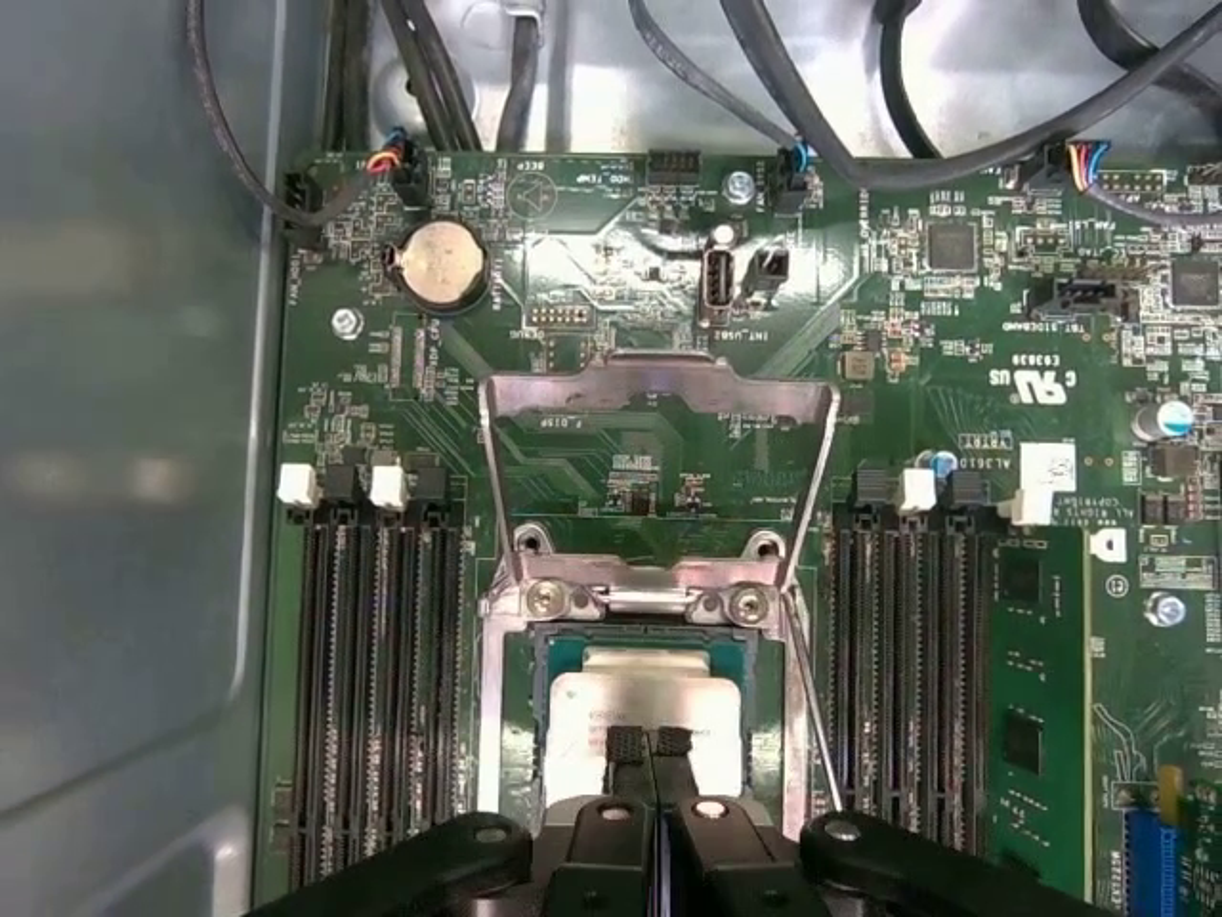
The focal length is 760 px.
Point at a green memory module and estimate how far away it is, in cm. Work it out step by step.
Pixel: (1032, 707)
Endpoints: (1036, 537), (1036, 868)
Size in pixels = 868 - 537 = 331 px
Actual size ≈ 6.7 cm
Distance from the camera = focal length * actual size / size in pixels = 760 * 6.7 / 331 = 15.4 cm
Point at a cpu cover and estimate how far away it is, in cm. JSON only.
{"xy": [659, 371], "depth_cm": 17.6}
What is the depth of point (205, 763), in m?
0.159
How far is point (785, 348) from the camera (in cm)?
18.1
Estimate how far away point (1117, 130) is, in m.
0.194
